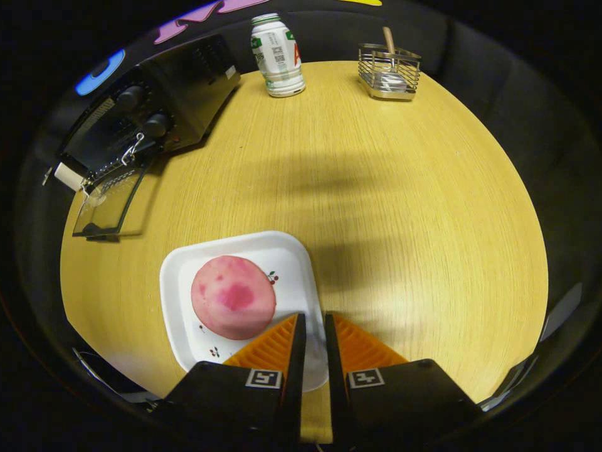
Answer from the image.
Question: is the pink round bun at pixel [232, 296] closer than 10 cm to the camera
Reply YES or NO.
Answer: NO

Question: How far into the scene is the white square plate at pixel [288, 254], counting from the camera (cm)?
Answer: approximately 17.3 cm

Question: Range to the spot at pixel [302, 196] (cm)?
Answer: approximately 19.2 cm

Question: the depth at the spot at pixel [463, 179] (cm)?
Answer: approximately 17.0 cm

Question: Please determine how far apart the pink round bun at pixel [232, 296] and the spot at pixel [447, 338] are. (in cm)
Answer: approximately 19.9 cm

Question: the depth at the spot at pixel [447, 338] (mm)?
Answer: approximately 120 mm

